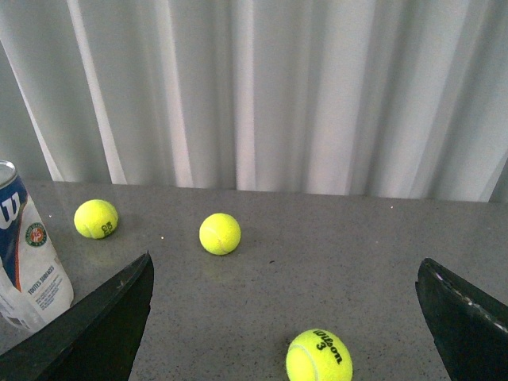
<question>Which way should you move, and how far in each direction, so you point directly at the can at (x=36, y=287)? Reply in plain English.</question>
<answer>To point right at the can at (x=36, y=287), I need to shift 26.2 centimeters to the left and 20.7 centimeters down.</answer>
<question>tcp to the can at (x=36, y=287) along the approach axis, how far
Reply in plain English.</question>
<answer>The fingertips would come level with the can at (x=36, y=287) after a forward move of 18.4 centimeters.</answer>
